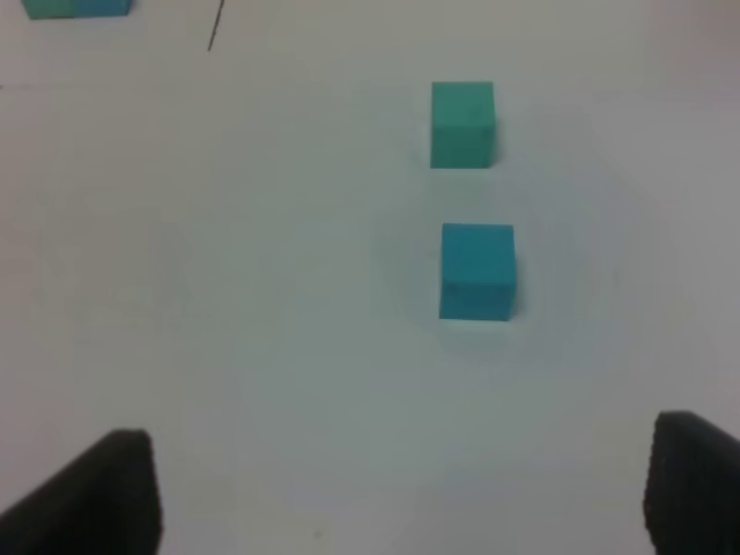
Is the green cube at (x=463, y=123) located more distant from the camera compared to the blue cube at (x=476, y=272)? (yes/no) yes
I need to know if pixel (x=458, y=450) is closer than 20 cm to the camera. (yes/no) no
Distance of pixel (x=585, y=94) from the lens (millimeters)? That's 515 mm.
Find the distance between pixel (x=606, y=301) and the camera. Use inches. Around 16.1 in.
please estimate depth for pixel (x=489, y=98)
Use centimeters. 45.7 cm.
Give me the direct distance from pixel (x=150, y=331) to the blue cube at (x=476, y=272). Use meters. My estimate is 0.187 m.
